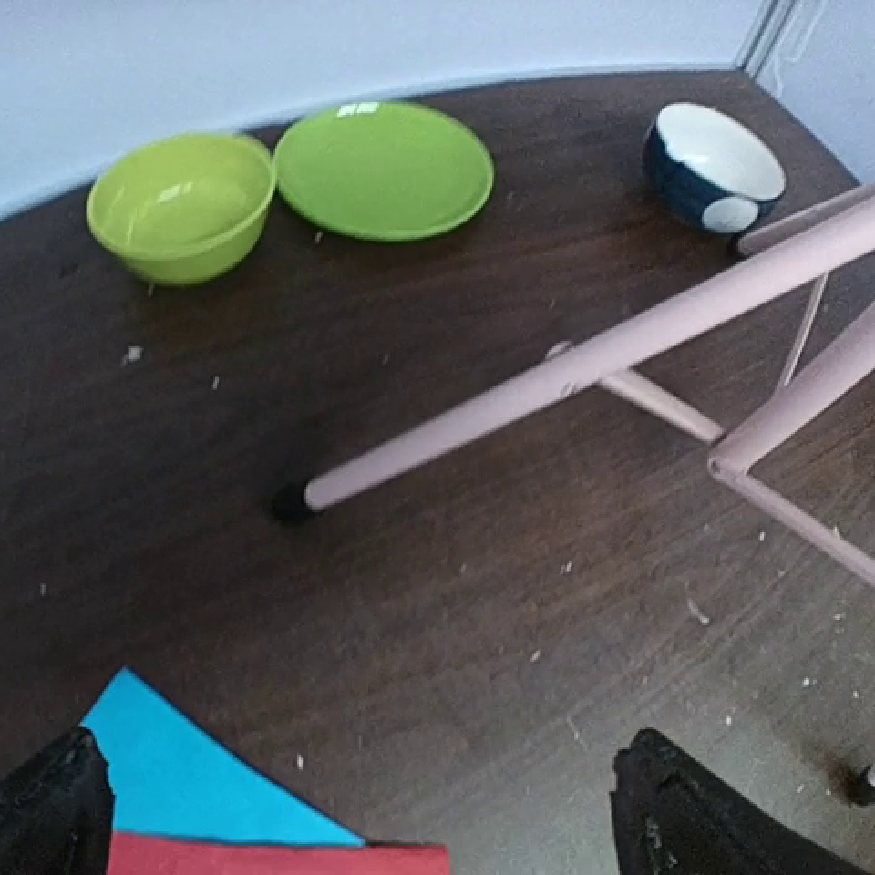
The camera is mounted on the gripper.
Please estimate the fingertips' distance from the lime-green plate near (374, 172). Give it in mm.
397
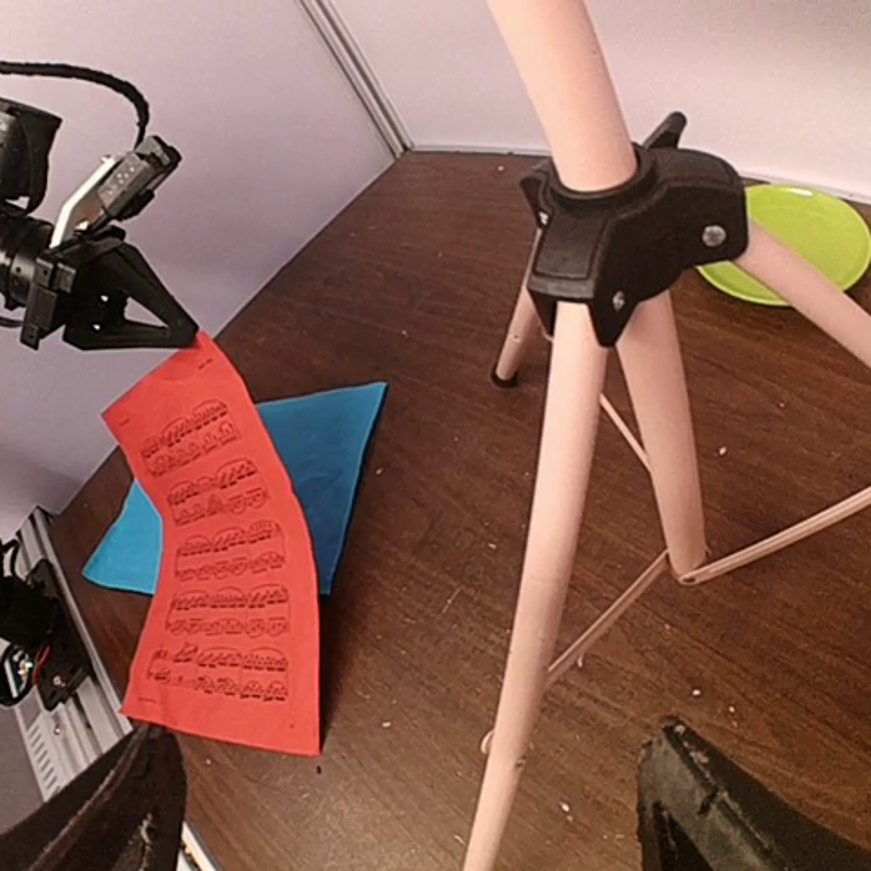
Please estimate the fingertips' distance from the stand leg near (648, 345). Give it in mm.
124
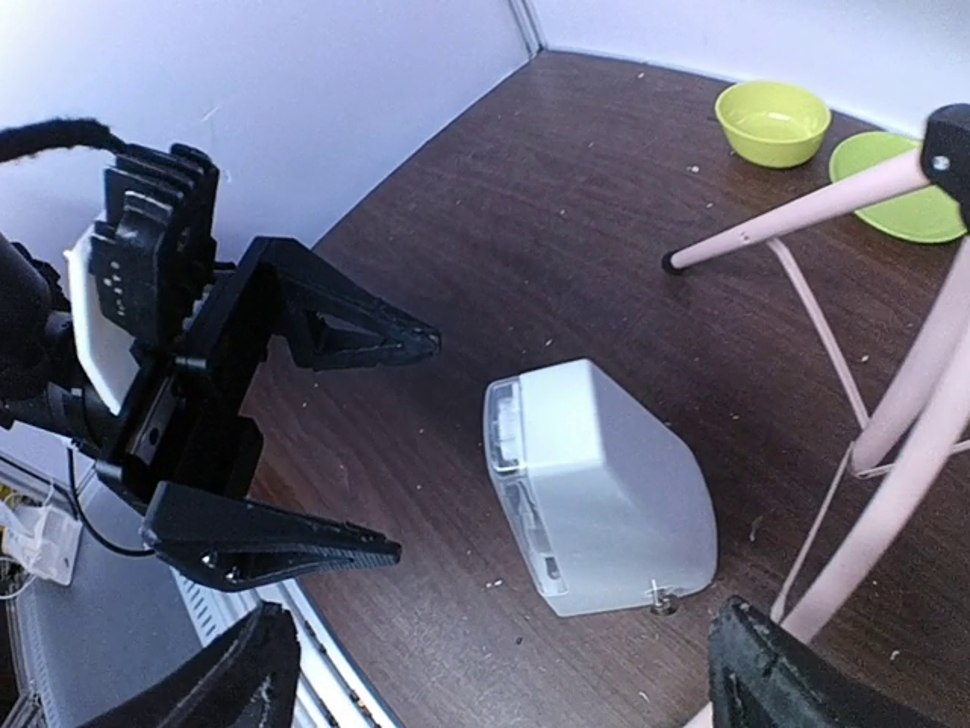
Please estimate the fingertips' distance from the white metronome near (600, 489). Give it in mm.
75
